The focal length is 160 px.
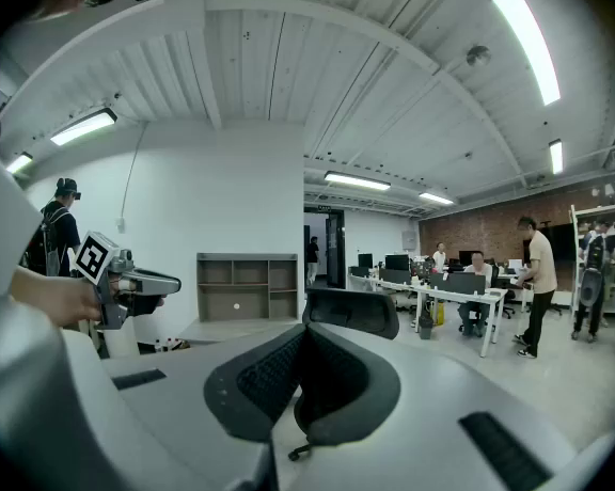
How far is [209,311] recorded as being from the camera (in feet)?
4.391

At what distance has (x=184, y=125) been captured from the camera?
1.395 metres

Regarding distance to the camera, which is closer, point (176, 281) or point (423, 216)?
point (176, 281)

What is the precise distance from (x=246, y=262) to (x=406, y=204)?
15.204 feet

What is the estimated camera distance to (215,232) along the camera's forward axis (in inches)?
56.65

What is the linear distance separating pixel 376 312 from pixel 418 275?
2736 millimetres

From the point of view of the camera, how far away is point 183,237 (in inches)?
53.23

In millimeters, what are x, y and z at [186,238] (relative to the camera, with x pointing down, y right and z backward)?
(-70, -1192, -1360)

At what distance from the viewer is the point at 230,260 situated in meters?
1.401

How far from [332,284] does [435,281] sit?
11.088 feet

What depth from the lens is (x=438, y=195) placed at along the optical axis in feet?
9.860

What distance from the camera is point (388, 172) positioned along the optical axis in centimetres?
299.5

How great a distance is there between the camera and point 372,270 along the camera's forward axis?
3.748 m

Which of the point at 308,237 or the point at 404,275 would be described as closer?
the point at 404,275

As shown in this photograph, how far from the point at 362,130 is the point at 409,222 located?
4.664m

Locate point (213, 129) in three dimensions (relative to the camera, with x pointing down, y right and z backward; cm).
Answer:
(-136.6, -110.2, -148.3)

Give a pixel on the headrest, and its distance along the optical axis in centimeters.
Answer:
(349,311), 49.8 centimeters

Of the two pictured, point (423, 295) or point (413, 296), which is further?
point (413, 296)
